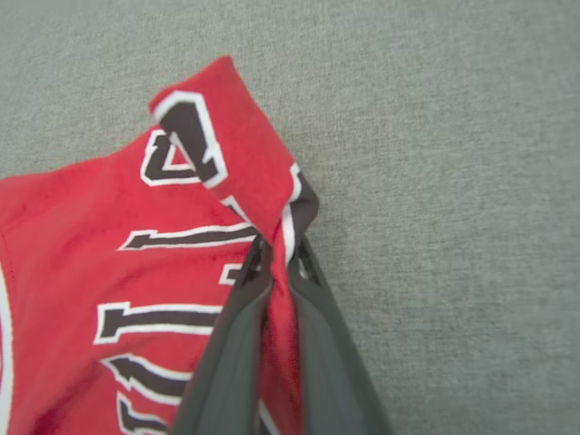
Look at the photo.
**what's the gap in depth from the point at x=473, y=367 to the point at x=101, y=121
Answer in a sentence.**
The distance from the camera to the point at x=101, y=121 exceeds that to the point at x=473, y=367 by 5.7 cm.

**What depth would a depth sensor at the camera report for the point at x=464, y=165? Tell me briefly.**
The scene depth at the point at x=464, y=165 is 12.7 cm.

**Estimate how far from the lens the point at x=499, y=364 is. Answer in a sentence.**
The distance from the camera to the point at x=499, y=364 is 11.1 cm.

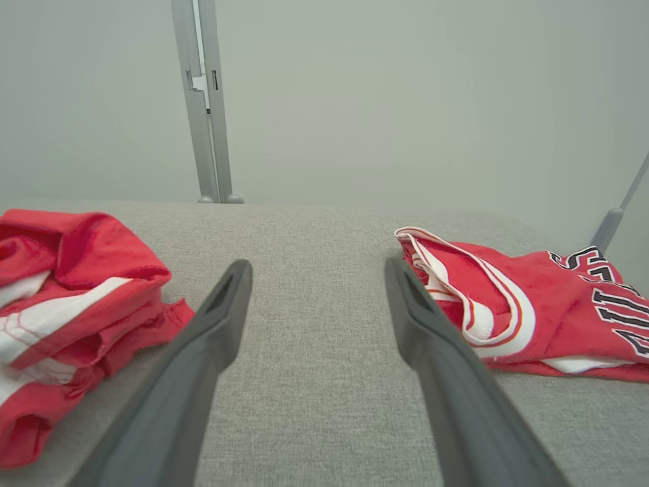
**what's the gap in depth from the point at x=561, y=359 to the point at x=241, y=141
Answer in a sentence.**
The distance from the camera to the point at x=241, y=141 exceeds that to the point at x=561, y=359 by 48.8 cm.

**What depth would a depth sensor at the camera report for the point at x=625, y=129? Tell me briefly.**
The scene depth at the point at x=625, y=129 is 73.3 cm.

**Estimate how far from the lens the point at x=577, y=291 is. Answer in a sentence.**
The distance from the camera to the point at x=577, y=291 is 25.9 cm.

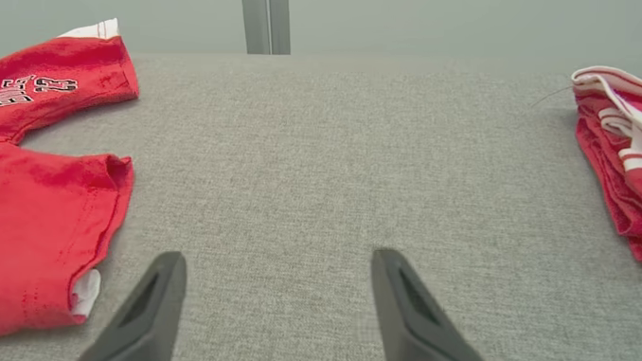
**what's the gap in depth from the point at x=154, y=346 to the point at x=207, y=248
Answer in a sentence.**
The distance from the camera to the point at x=207, y=248 exceeds that to the point at x=154, y=346 by 14.4 cm.

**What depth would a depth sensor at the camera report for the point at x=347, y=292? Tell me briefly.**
The scene depth at the point at x=347, y=292 is 20.4 cm.

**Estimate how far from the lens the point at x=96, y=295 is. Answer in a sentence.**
The distance from the camera to the point at x=96, y=295 is 19.6 cm.

